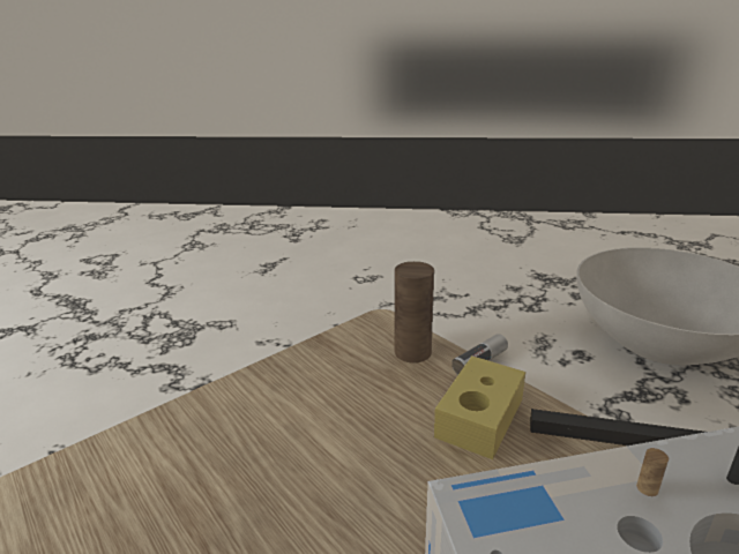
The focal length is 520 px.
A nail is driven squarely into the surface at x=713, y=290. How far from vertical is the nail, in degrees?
roughly 55 deg

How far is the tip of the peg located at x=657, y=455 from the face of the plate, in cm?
roughly 1.7 centimeters

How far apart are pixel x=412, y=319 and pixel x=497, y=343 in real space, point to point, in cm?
roughly 7.1 centimeters

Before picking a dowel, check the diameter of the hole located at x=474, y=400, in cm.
roughly 1.9 centimeters

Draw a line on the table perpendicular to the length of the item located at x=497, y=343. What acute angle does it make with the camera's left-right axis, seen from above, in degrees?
roughly 50 deg

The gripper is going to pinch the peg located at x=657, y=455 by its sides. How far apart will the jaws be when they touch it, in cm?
roughly 0.8 centimeters

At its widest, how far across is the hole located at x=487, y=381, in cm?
roughly 0.9 centimeters

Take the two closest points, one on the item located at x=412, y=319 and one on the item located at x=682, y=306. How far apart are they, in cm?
roughly 11.3 centimeters

